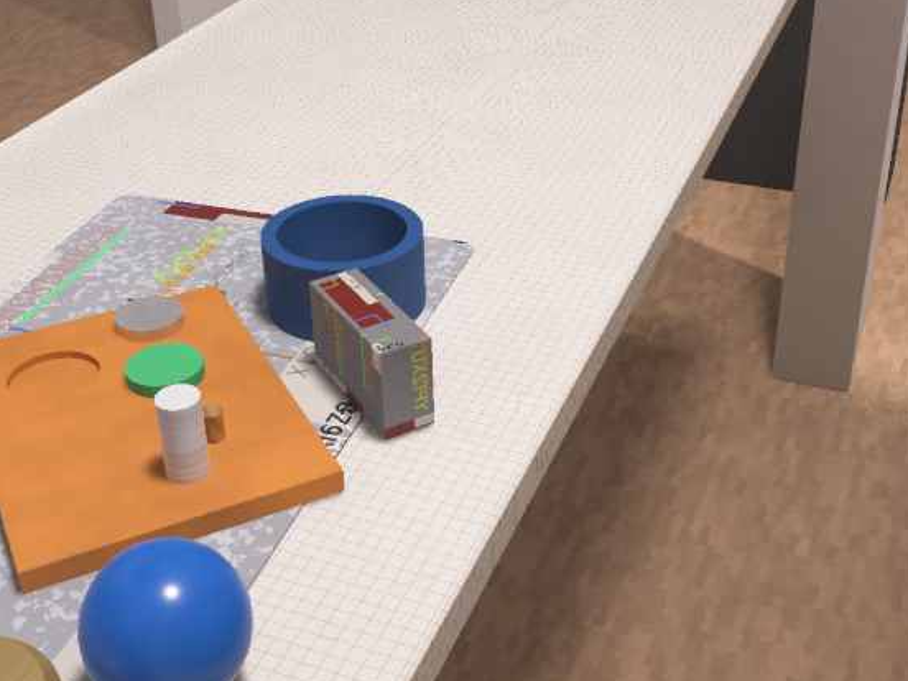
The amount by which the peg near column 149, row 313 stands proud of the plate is 8mm.
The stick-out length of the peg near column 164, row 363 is 8mm.
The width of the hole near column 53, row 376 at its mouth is 49mm.
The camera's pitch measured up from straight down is 57 deg.
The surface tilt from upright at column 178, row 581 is 67 deg.
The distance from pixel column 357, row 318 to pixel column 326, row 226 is 145mm.
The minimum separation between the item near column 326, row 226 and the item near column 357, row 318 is 7mm.
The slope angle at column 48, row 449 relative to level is 0 deg.
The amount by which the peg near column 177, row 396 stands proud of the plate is 43mm.
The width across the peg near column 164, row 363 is 41mm.
